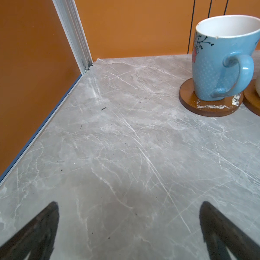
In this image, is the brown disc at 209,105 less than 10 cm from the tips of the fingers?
No.
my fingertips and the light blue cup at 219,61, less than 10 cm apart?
No.
